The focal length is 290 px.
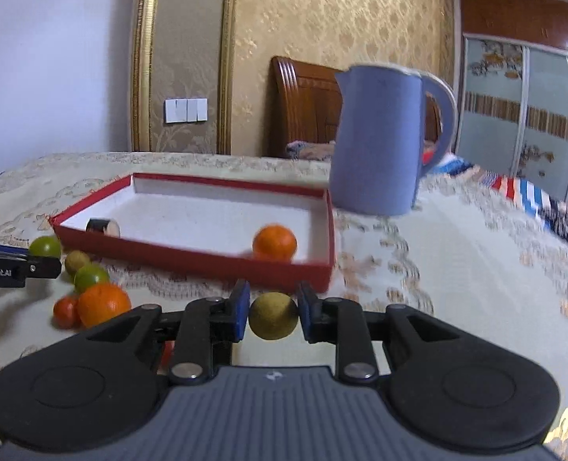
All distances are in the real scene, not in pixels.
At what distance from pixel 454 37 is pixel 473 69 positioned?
2.289ft

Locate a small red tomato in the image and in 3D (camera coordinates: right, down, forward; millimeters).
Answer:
(66,311), at (-169, 66, 178)

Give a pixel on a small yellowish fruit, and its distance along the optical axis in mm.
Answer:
(77, 261), 230 mm

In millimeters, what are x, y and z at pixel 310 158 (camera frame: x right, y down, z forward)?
(106, -291, 1165)

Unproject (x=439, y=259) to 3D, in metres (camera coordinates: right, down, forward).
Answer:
(0.192, 0.038, 0.327)

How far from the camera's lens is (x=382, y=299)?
0.26m

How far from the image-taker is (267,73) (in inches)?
47.91

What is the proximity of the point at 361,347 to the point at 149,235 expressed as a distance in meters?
0.32

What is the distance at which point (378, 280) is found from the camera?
0.28m

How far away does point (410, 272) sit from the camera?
300 mm

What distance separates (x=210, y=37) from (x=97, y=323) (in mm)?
1142

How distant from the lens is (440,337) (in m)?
0.07

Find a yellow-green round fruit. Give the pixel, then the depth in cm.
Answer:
(272, 315), 12.8 cm

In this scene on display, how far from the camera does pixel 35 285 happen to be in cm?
21.5

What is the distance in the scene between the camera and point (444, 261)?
1.062ft

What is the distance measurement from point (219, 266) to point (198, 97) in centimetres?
98.5

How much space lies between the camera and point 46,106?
0.73m

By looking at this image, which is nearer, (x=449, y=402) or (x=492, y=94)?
(x=449, y=402)

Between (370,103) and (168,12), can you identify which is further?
(168,12)

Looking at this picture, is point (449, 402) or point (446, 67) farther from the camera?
point (446, 67)
